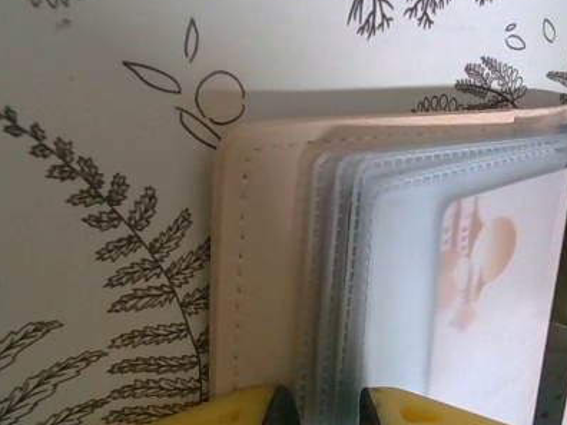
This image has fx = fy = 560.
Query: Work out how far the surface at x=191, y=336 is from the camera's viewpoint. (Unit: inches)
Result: 3.3 inches.
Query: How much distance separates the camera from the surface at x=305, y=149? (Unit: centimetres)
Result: 8.1 centimetres.
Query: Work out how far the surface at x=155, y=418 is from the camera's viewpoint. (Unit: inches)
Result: 3.4 inches.
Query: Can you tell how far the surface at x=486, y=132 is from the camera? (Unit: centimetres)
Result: 9.7 centimetres.
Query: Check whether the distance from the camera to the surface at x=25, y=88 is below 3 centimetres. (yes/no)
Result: No.
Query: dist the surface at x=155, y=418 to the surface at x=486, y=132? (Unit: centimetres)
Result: 7.3 centimetres.
